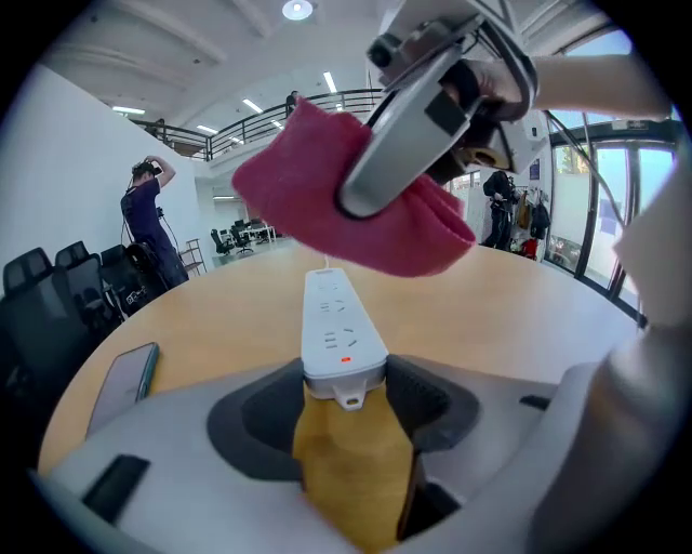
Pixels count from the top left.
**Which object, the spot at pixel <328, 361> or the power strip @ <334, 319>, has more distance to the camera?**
power strip @ <334, 319>

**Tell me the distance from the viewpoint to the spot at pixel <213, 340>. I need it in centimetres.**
15.7

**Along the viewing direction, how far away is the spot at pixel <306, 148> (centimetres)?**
8.8

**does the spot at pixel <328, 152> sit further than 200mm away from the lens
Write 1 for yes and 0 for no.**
0

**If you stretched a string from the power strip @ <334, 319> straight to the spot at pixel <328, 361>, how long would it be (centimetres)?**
3.4

